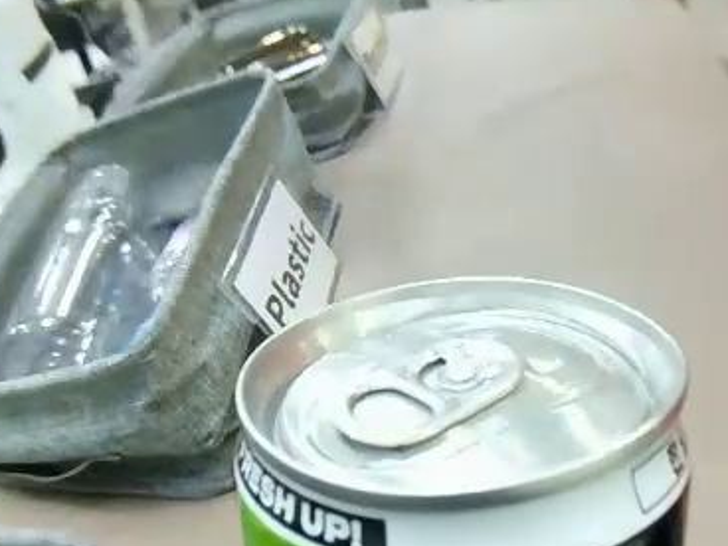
I want to know how far the point at x=285, y=155 is from the camera. A rough figure will do.
Approx. 48 centimeters.
how far away is the point at x=76, y=157 from the camera in this shot
A rough figure will do.
Approx. 57 centimeters.
quick q: the point at x=12, y=135 under 40 centimeters from the cam?
No.
From this vantage point, how far off is the point at x=485, y=515? A rough figure will do.
Approx. 8 centimeters.
From this vantage point, how far off is the point at x=175, y=388? A rough figure will do.
Approx. 32 centimeters.
I want to know how far the point at x=531, y=194 is from the camera. A rough figure will do.
Approx. 52 centimeters.
So how far away from us is the point at x=121, y=275 in this picture? A rough figure will do.
Approx. 45 centimeters.
